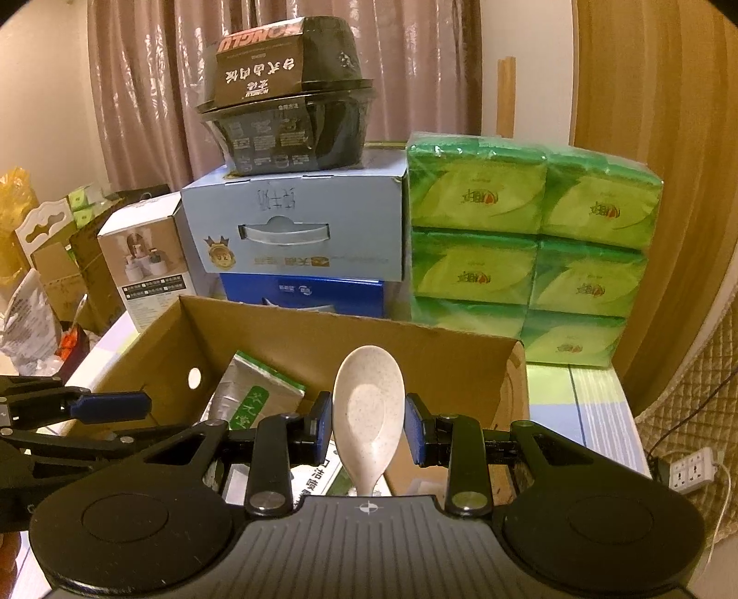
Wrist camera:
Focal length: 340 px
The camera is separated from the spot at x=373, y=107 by 44.1 inches.
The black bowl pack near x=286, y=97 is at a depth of 10.9 inches.
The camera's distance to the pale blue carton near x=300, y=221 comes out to 14.3 inches.
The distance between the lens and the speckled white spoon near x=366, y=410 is 5.8 inches.
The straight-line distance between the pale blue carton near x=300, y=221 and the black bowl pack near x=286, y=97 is 5.4 inches.
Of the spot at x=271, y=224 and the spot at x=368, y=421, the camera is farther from the spot at x=271, y=224.
